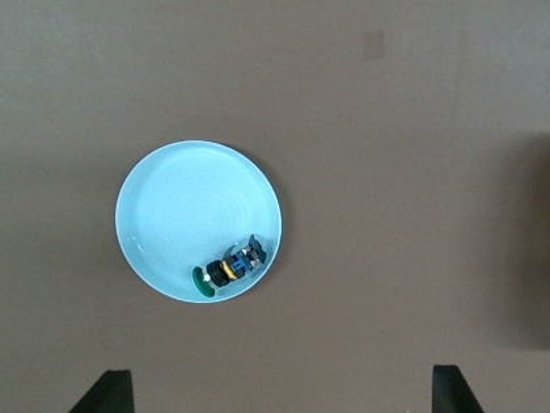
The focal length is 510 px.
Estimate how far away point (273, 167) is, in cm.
56.6
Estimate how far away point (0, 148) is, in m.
0.569
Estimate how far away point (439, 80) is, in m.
0.546
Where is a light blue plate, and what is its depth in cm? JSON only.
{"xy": [193, 198], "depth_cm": 57.2}
